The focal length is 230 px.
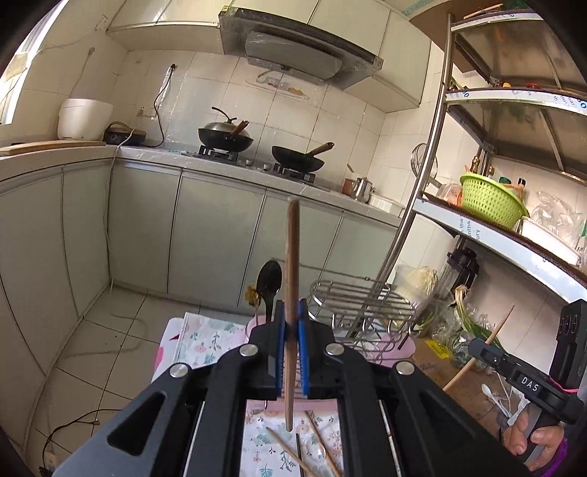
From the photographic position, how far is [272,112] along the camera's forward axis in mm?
1333

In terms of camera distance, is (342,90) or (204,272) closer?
(204,272)

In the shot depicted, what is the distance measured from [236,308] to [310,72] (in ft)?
5.25

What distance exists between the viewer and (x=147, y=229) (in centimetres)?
93.4

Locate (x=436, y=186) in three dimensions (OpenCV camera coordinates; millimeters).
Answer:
(486, -214, 624)

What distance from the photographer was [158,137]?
1.22 meters

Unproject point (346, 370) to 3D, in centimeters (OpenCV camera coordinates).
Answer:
(1.8, 4.0, 6.7)

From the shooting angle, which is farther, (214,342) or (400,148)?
(400,148)

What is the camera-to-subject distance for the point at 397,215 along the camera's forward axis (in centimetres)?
119.2

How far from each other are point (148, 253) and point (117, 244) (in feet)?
0.64

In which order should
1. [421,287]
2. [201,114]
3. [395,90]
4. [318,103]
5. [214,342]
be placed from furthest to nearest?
[318,103] > [201,114] > [395,90] > [421,287] > [214,342]

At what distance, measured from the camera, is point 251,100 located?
1.27m

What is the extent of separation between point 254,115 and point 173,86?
0.64m

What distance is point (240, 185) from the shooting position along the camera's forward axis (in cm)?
95.5

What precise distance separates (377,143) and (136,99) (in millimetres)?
1861

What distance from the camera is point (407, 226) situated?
65.1cm

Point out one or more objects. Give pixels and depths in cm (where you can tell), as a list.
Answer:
- basket [490,200]
- chopsticks [292,279]: 10.5 cm

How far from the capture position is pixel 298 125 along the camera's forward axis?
1.40 metres
